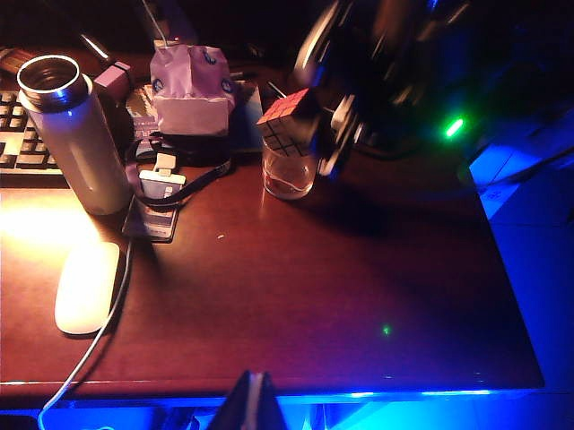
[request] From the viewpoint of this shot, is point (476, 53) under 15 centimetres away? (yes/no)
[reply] No
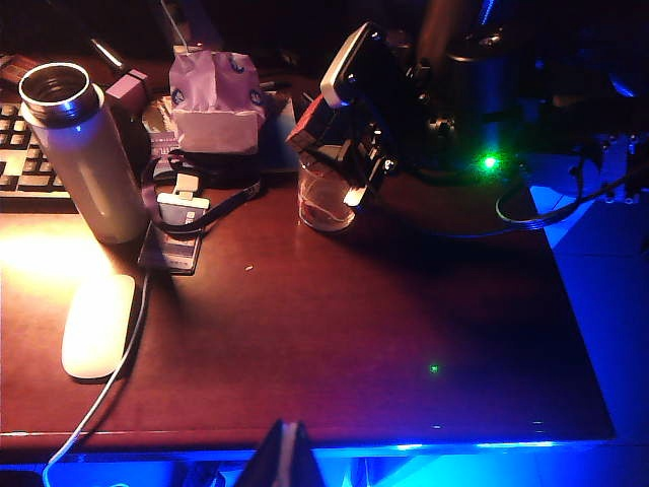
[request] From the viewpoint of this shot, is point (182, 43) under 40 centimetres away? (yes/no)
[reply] No
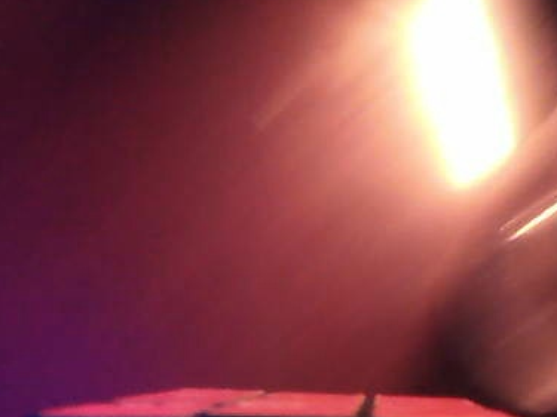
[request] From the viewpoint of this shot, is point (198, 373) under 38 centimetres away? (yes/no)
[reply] Yes
